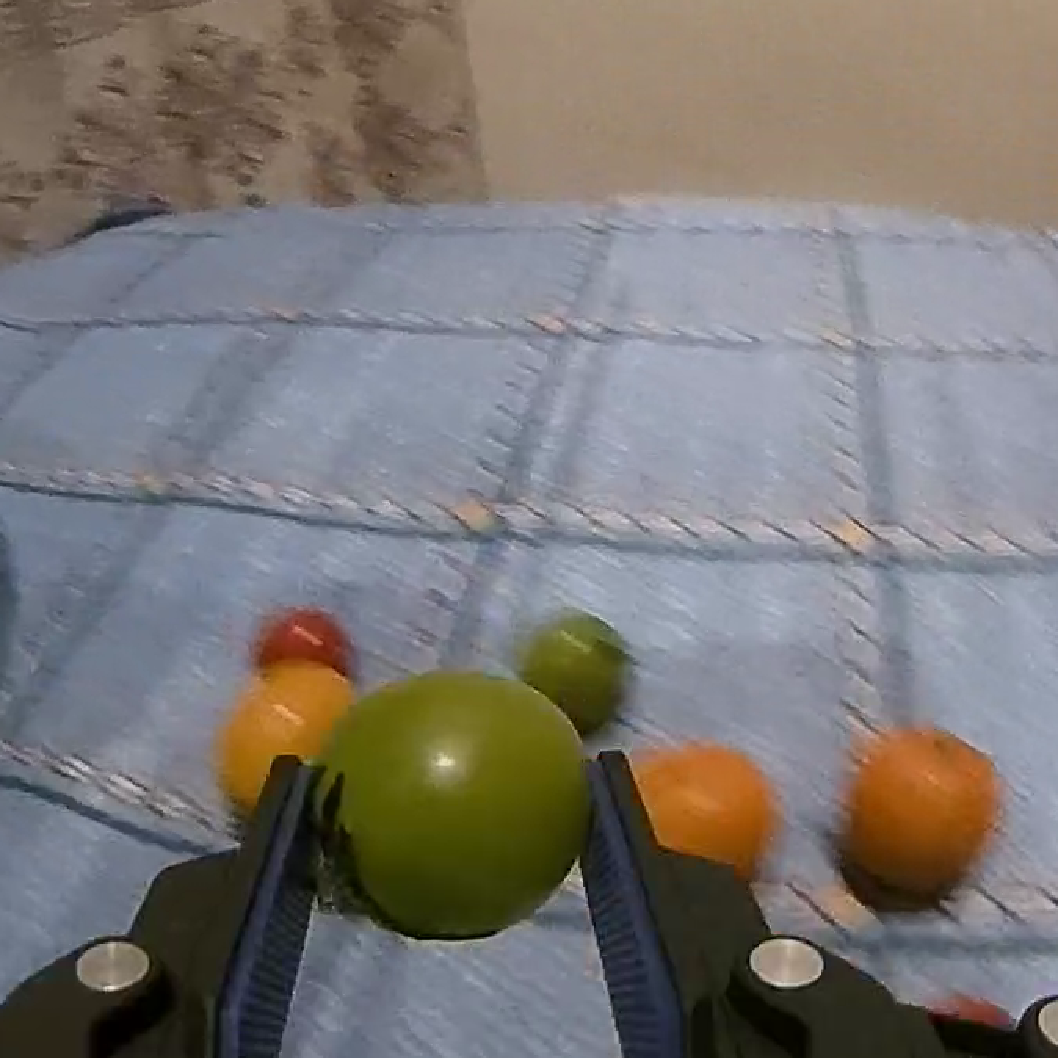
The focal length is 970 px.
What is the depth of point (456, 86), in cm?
109.1
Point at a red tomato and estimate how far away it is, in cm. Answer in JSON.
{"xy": [297, 637], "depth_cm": 26.3}
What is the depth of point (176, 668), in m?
0.28
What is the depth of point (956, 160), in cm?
93.9
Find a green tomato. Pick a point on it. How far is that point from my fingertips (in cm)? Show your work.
Where the fingertips would meet: at (459, 802), depth ≈ 12.9 cm
Green tomato: at (453, 786), depth ≈ 10.1 cm
Forward = object depth - fingertip depth = 10.1 - 12.9 = -2.8 cm
Right of the fingertips ≈ -0.1 cm
Down from the fingertips ≈ -1.0 cm
Distance = √(forward² + right² + down²) = √((-2.8)² + (-0.1)² + (-1.0)²) = 3.0 cm
